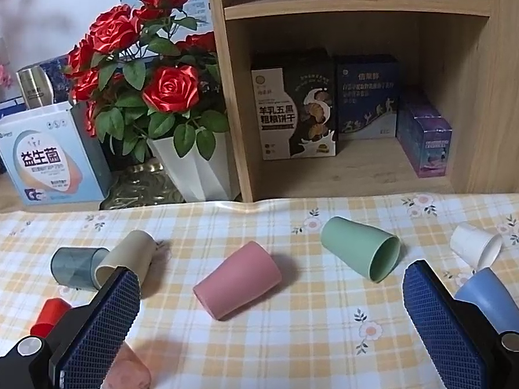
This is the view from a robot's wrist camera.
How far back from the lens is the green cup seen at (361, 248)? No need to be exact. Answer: It's roughly 47 cm from the lens.
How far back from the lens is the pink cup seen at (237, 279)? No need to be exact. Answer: It's roughly 45 cm from the lens.
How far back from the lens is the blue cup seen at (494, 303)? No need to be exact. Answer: It's roughly 35 cm from the lens.
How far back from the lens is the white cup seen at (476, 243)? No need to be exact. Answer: It's roughly 45 cm from the lens.
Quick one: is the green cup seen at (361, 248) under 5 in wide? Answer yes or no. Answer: Yes
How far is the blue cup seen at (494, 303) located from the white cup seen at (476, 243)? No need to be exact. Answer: roughly 12 cm
